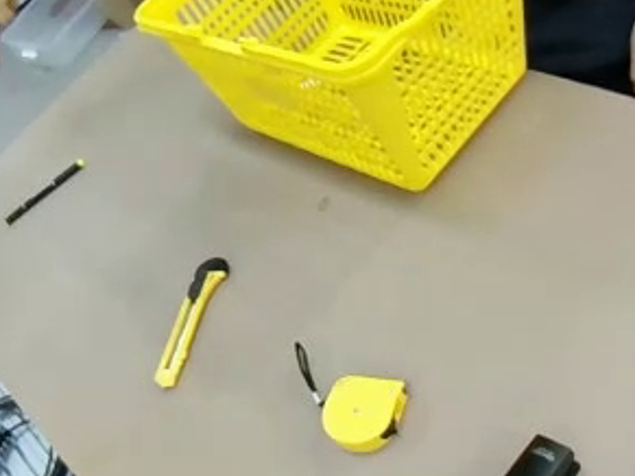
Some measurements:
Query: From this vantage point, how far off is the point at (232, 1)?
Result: 860 millimeters
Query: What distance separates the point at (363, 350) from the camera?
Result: 656 millimeters
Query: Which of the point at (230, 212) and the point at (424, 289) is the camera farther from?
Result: The point at (230, 212)
